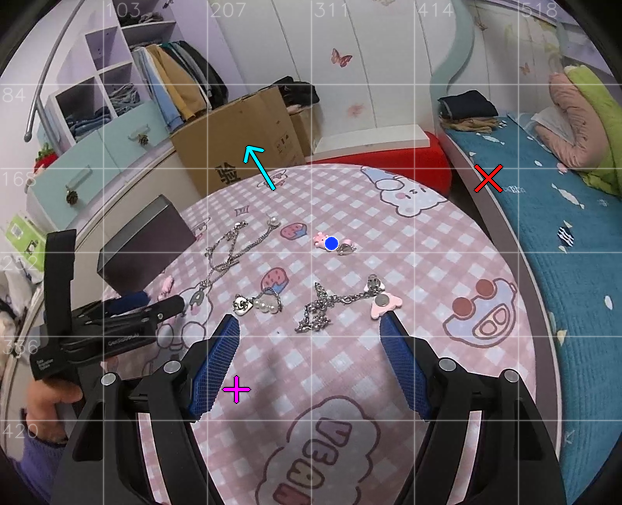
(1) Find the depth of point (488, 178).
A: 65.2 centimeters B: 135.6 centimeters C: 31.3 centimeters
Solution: A
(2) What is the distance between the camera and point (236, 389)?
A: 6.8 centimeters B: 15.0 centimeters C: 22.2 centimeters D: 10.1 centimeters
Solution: B
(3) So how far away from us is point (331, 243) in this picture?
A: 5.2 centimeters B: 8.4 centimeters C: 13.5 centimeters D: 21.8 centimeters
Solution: D
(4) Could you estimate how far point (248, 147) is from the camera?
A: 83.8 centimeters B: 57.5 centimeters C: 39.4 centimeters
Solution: A
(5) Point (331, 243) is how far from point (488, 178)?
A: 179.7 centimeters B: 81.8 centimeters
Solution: B
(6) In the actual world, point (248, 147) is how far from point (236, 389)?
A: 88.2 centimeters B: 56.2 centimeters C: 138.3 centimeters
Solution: A
